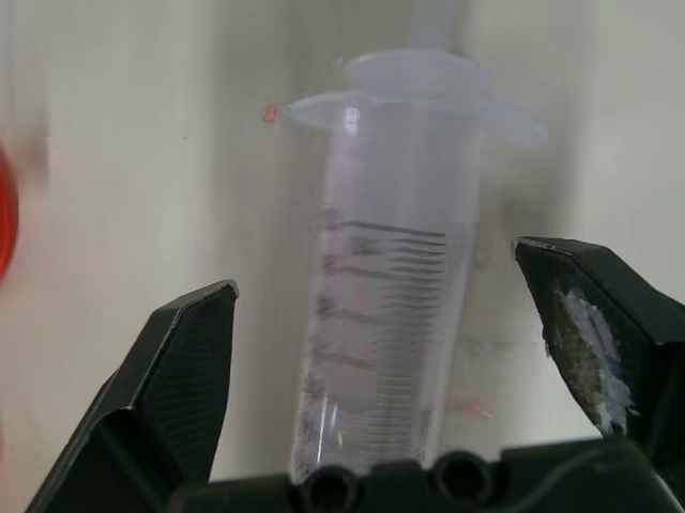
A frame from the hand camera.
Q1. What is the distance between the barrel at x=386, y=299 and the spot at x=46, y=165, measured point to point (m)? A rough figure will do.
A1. 0.13

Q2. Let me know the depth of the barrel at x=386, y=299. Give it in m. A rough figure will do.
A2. 0.09

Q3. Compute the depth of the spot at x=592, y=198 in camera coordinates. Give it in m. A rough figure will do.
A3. 0.11

